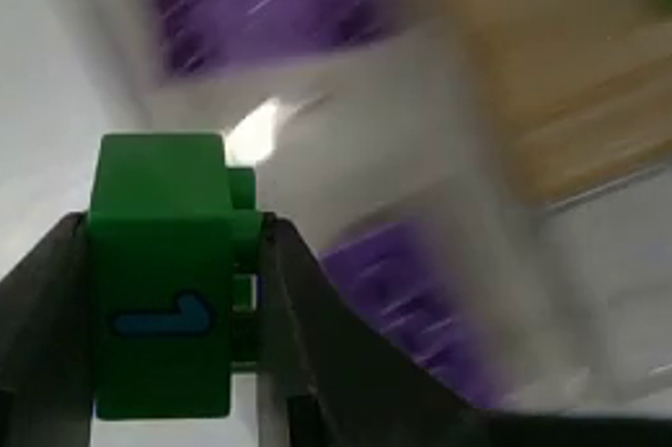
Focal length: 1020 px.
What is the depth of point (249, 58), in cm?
27.7
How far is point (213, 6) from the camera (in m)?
0.277
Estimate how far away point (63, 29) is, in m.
0.306
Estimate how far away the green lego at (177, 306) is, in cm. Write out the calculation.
True size ~ 4.1 cm
Edges: (177, 133), (177, 419)
Size in pixels = 419 - 133 = 286 px
Distance from the camera = focal length * true size / size in pixels = 1020 * 4.1 / 286 = 14.6 cm
